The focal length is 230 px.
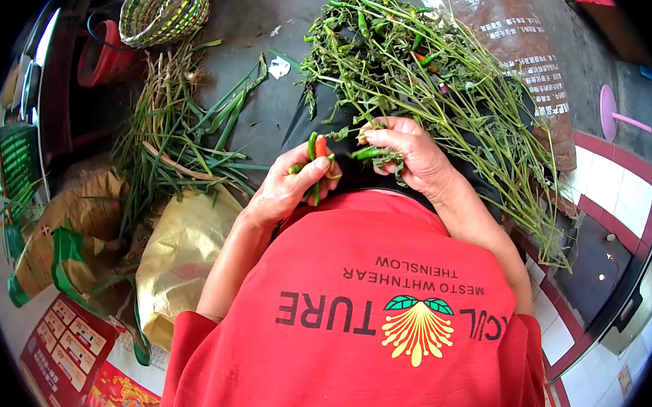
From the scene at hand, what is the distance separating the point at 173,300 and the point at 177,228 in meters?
0.301

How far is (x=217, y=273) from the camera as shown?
27.3 centimetres

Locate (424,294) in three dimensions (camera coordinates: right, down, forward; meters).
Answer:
(0.077, 0.071, 0.157)

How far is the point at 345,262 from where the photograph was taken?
170 mm

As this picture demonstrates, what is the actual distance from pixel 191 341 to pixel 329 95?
0.330 meters

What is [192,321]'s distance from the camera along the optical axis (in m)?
0.205

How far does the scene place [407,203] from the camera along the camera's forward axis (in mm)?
267

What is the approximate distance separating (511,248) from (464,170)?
0.425 ft

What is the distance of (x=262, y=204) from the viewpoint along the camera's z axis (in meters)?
0.254

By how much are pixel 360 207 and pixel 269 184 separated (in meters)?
0.106

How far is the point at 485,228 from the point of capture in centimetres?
22.8

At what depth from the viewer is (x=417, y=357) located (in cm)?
12.2

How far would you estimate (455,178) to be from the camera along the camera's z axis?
23.0 centimetres

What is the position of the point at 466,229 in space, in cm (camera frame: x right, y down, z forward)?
(17.3, 3.1, 24.2)

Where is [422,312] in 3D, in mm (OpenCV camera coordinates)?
(73, 82, 147)

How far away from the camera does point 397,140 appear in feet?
0.741

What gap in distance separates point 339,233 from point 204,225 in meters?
0.587
